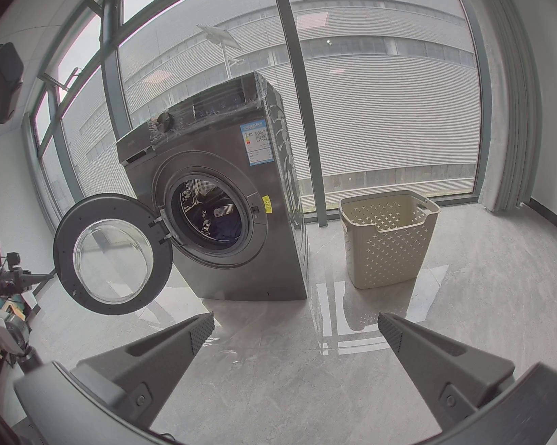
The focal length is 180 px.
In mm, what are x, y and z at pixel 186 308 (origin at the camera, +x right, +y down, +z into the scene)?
(-501, 459, 831)

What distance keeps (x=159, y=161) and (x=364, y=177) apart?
123.2 centimetres

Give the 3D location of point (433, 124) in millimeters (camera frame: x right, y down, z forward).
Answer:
(1087, -716, 873)

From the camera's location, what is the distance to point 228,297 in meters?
0.813

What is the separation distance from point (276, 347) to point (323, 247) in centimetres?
63.2

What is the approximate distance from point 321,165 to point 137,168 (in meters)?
1.052

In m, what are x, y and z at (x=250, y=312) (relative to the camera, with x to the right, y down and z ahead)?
(-0.133, 0.412, 0.749)

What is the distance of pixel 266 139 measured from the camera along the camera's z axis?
16.93 inches

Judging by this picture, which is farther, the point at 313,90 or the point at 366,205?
the point at 313,90

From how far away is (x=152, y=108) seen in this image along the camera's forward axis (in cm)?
109.9

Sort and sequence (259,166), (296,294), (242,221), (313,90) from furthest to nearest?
(313,90) > (296,294) > (242,221) > (259,166)

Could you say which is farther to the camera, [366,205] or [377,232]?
[366,205]

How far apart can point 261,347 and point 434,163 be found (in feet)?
5.376

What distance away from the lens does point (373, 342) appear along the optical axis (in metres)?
0.489

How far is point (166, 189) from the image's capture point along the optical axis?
0.563 m

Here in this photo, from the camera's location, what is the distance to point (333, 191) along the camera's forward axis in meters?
1.266

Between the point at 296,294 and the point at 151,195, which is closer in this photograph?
the point at 151,195

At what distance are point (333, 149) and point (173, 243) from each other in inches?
42.77

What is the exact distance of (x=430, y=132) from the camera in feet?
2.982

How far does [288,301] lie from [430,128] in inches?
58.20

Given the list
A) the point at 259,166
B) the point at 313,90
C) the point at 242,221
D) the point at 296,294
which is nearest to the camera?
the point at 259,166

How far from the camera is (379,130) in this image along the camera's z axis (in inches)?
39.00

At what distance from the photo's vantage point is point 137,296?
0.545 m
